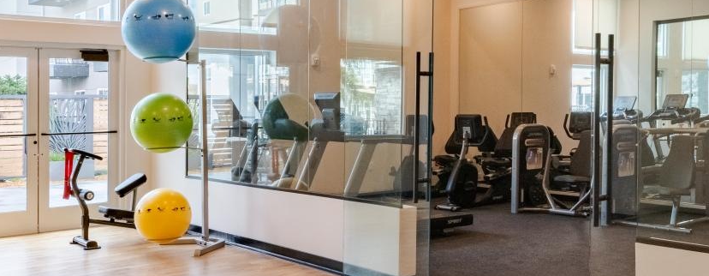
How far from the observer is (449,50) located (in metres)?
10.1

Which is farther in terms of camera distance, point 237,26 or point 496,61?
point 496,61

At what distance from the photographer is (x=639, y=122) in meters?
3.60

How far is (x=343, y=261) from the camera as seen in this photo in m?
5.29

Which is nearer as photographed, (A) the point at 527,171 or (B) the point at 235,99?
(B) the point at 235,99

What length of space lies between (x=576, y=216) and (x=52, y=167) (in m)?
5.37

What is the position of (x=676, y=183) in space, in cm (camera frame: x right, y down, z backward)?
(149, 21, -347)

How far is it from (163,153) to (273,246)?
1.97 meters

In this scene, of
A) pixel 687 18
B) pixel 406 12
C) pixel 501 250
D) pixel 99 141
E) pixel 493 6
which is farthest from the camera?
pixel 493 6

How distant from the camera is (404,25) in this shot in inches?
195

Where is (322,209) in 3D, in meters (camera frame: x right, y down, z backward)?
(-0.24, 0.52, -5.46)

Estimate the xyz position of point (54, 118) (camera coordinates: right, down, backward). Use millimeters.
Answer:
(-2914, -189, -7020)

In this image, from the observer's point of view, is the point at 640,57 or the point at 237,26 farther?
the point at 237,26

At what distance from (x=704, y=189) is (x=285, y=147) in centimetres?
327

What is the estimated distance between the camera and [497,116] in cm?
995

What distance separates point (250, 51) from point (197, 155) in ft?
4.59

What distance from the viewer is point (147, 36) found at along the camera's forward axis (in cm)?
540

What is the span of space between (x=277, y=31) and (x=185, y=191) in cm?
216

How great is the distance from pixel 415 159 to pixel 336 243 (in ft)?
3.08

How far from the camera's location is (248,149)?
623 centimetres

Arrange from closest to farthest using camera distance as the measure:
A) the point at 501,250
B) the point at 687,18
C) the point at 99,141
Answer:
1. the point at 687,18
2. the point at 501,250
3. the point at 99,141

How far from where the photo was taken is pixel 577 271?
537 centimetres

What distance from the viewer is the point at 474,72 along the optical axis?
32.7ft
